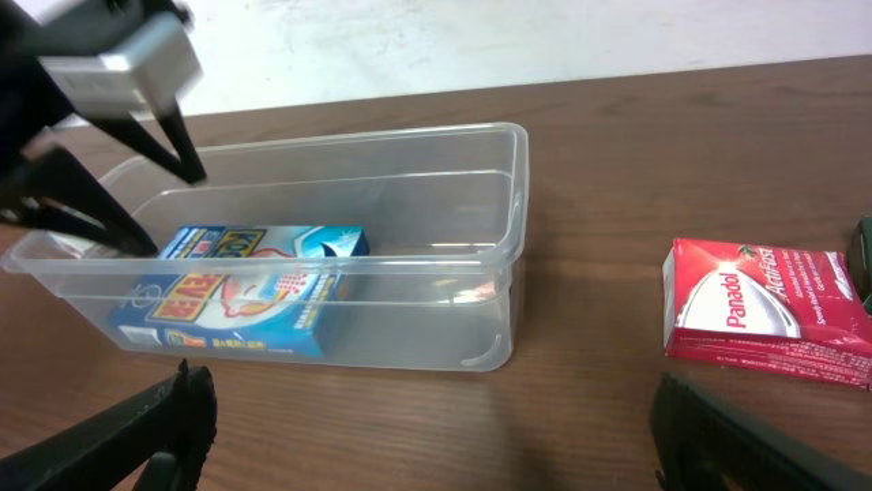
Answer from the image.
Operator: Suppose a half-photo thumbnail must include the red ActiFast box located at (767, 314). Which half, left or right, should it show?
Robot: right
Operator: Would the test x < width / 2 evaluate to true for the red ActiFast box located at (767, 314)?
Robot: no
